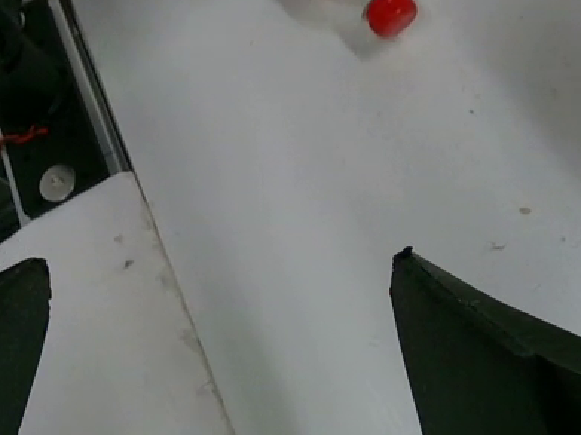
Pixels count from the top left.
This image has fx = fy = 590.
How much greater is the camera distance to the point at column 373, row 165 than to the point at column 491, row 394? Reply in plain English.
The point at column 373, row 165 sits 279 mm further back.
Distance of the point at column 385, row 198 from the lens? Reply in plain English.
Looks like 364 mm.
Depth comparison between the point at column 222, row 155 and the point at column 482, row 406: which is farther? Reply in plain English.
The point at column 222, row 155 is farther.
